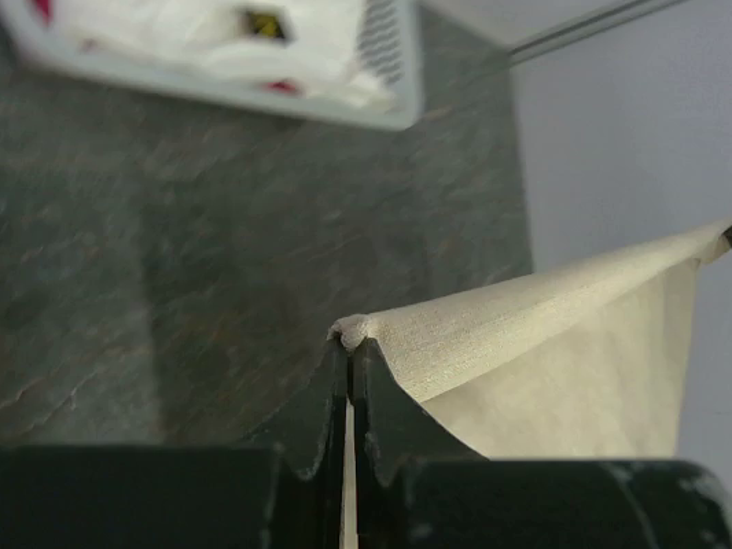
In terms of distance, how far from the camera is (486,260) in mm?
779

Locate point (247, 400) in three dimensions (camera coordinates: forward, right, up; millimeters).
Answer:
(451, -100, -106)

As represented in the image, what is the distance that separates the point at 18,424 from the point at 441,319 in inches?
11.35

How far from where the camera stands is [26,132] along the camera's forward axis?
0.34 m

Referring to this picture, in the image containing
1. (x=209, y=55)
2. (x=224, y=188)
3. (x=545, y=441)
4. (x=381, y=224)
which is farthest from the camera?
(x=381, y=224)

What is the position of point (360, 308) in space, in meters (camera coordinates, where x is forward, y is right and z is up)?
(0.566, -0.006, -0.035)

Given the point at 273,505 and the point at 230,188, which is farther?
the point at 230,188

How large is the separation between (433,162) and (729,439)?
0.59 meters

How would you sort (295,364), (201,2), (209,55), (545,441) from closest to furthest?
1. (545,441)
2. (209,55)
3. (201,2)
4. (295,364)

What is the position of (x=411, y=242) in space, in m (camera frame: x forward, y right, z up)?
(0.644, 0.054, 0.038)

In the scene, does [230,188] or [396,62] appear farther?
[396,62]

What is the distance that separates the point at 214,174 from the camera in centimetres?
44.4

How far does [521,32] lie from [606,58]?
0.14 m

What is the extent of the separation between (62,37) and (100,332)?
0.19m

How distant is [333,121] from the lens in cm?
55.4

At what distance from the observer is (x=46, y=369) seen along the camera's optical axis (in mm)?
337

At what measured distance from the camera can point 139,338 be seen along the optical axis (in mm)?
385

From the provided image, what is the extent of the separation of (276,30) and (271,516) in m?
0.40

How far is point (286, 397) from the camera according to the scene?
482 millimetres

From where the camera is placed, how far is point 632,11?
818 millimetres

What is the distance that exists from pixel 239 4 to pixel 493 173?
0.53 meters

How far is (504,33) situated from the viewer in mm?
875

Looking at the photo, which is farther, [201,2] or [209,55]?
[201,2]
